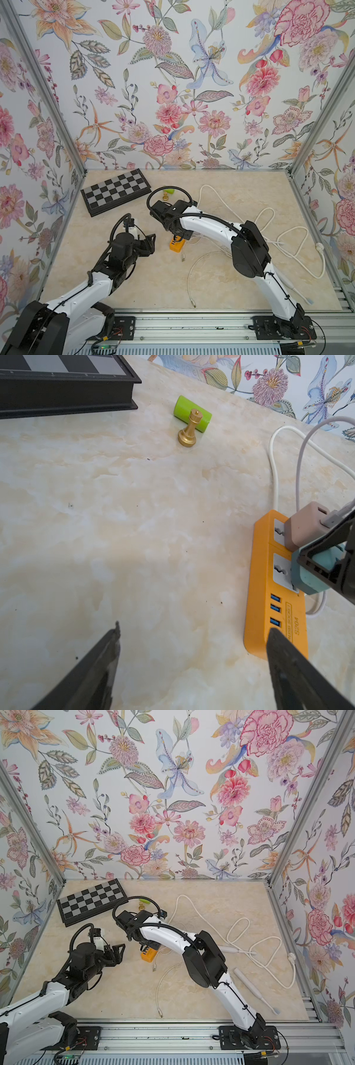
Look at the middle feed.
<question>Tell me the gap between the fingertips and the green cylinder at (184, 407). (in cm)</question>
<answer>around 30.9 cm</answer>
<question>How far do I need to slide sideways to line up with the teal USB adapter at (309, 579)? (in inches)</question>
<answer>4.3 in right</answer>
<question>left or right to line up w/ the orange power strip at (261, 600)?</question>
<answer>right</answer>
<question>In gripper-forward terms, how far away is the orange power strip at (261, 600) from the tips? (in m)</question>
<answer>around 0.080 m</answer>
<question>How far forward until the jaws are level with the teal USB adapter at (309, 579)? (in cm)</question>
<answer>around 8.5 cm</answer>
